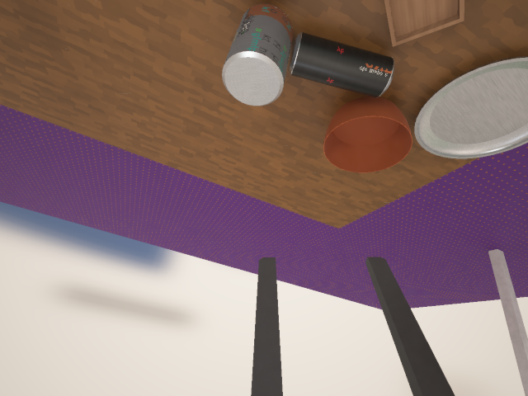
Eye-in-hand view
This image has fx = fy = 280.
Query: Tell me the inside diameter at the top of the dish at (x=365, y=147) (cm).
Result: 14
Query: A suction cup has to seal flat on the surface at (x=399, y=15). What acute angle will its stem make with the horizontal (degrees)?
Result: 90
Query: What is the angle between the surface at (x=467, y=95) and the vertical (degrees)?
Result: 90
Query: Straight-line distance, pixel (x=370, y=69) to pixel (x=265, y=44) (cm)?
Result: 15
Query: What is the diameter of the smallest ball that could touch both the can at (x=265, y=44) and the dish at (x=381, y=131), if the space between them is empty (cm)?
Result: 12
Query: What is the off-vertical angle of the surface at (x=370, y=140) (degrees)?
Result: 88
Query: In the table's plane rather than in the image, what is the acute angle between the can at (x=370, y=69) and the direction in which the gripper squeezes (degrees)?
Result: 10
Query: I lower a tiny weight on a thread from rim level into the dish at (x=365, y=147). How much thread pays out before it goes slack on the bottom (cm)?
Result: 6
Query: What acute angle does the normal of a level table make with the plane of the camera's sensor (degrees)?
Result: 30
